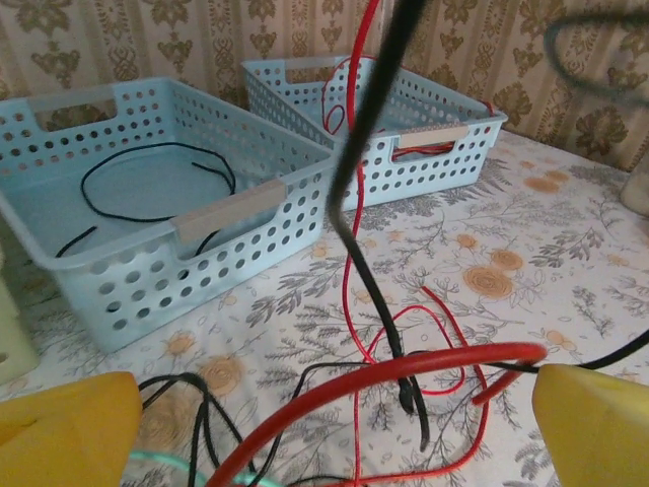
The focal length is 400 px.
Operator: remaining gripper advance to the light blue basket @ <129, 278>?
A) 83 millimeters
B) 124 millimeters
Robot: B
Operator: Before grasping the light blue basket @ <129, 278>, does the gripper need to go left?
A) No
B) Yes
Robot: B
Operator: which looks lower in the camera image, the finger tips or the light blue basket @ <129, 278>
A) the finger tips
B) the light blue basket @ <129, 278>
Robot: A
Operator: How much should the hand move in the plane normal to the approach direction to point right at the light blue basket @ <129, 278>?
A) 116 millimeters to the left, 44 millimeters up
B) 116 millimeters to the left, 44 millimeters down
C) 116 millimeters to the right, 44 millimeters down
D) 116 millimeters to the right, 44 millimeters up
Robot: B
